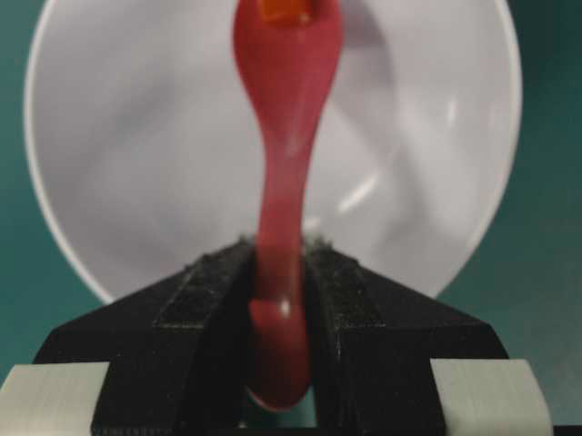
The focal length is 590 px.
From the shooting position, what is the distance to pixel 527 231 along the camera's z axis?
0.729ft

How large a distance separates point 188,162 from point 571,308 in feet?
0.515

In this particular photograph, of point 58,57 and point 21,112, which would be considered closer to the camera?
point 58,57

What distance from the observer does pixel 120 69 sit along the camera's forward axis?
0.712 feet

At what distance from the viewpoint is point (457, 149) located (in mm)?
188

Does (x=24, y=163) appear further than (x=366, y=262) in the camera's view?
Yes

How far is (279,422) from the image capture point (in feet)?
0.849

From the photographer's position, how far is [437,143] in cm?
20.0

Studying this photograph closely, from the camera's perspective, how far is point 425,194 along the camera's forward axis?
0.204 m

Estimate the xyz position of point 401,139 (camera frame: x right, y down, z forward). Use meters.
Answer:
(0.042, -0.032, 0.217)

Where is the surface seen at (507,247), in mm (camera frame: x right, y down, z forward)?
(84, 8, 225)

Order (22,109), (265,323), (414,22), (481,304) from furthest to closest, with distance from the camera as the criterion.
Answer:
(22,109)
(481,304)
(414,22)
(265,323)

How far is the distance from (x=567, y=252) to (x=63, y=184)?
182mm

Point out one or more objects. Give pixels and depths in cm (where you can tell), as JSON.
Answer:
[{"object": "block", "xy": [283, 8]}, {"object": "spoon handle", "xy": [283, 182]}, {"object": "bowl", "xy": [136, 164], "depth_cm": 22.7}]

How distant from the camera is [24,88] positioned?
0.280 metres

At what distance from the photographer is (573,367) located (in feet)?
0.729

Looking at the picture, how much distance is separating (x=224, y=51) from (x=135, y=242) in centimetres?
8.3

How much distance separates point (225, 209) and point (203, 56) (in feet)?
0.201
